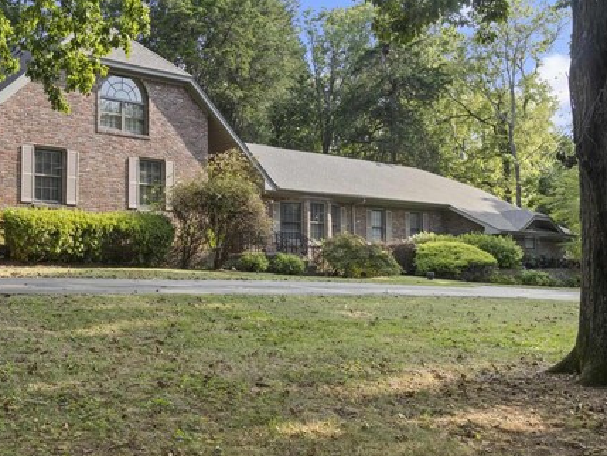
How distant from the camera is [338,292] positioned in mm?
13415

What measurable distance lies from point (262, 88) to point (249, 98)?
0.94 metres

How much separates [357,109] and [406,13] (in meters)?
34.0

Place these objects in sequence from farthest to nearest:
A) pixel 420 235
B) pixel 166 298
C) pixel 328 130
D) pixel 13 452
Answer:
pixel 328 130 → pixel 420 235 → pixel 166 298 → pixel 13 452

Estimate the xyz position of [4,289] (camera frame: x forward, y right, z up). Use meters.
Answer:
(9.89, -4.78, -0.98)

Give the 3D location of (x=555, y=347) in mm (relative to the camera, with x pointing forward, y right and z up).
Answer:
(8159, 3114, -1492)

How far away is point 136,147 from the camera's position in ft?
70.1

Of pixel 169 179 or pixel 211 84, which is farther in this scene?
pixel 211 84

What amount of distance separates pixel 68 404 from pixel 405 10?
6880mm

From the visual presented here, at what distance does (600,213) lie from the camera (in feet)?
20.0

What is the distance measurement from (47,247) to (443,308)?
10.8m

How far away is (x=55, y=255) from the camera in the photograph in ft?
56.2

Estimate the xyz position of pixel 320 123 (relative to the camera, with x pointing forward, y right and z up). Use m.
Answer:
(45.22, 1.14, 7.24)

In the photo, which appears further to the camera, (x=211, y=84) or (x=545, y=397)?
(x=211, y=84)

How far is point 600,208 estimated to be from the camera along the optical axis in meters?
6.10

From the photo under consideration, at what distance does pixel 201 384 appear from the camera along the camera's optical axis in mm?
5198

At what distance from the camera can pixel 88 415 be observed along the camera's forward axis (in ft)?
14.1

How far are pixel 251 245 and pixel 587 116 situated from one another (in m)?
16.7

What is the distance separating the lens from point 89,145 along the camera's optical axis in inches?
797

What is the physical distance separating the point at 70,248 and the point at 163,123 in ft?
21.5

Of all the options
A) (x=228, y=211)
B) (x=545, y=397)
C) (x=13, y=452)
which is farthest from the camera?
(x=228, y=211)

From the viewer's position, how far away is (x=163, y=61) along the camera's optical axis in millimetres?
22564

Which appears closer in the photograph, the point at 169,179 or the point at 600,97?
the point at 600,97
